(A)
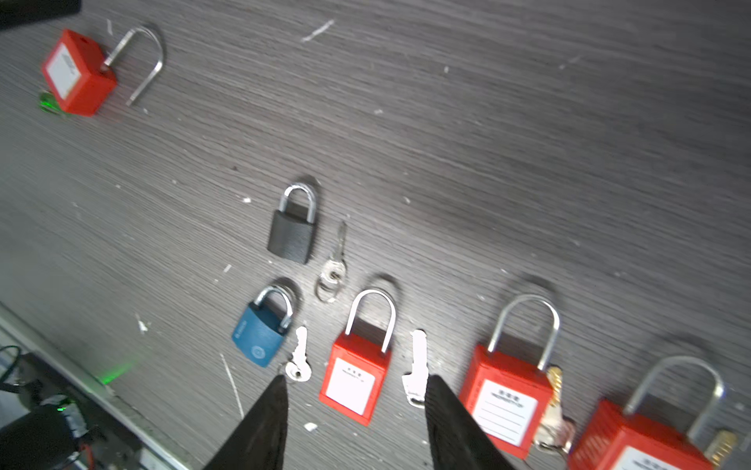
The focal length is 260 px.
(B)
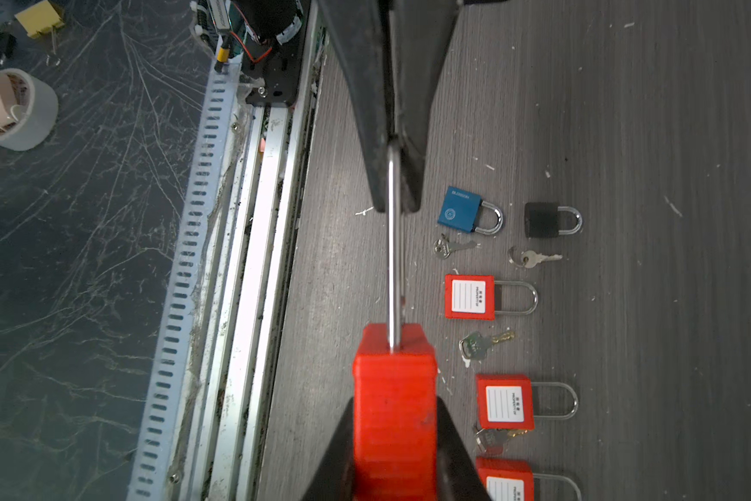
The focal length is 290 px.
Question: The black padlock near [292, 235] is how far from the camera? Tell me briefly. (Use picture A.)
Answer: The z-distance from the camera to the black padlock near [292, 235] is 17.9 cm.

